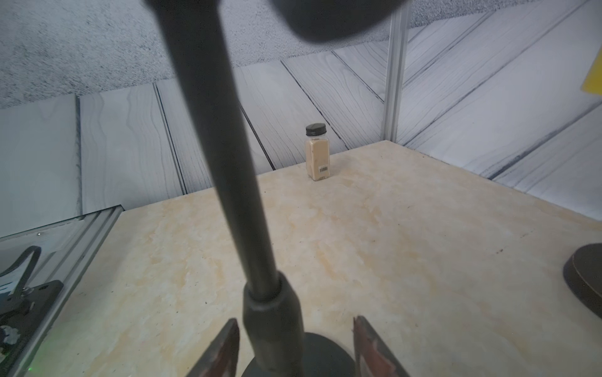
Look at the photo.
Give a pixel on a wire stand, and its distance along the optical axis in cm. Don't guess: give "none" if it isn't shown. none
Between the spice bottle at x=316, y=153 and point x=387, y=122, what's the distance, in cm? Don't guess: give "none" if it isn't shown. 30.2 centimetres
